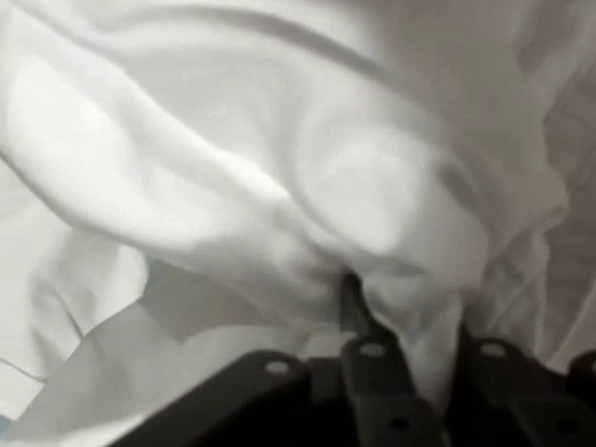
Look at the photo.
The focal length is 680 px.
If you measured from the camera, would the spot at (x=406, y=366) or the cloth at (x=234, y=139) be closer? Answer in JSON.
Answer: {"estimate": "spot at (x=406, y=366)"}
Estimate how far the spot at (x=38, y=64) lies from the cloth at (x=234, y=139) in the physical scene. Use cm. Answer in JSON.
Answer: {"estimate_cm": 5.0}
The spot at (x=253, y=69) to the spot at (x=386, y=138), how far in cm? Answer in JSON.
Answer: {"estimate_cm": 3.2}
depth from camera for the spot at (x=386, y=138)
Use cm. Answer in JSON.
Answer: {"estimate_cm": 14.3}
